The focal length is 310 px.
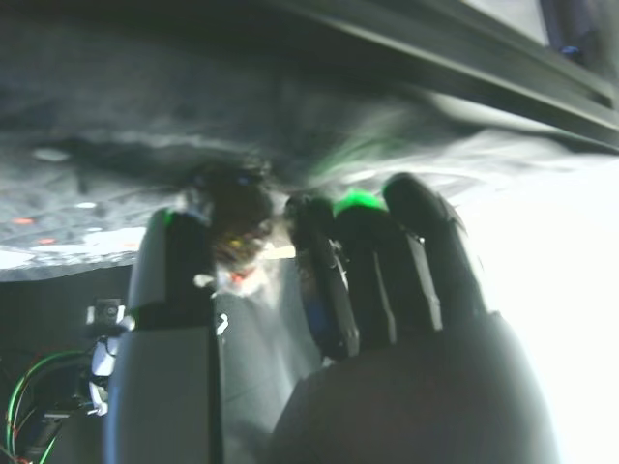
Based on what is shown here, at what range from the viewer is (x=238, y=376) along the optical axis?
2.280 ft

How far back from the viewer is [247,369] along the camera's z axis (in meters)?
0.71

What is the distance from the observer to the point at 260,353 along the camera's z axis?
0.74 m

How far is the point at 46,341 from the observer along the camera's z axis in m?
0.60

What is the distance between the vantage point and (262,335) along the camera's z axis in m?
0.75

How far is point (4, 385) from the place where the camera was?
1.844 feet
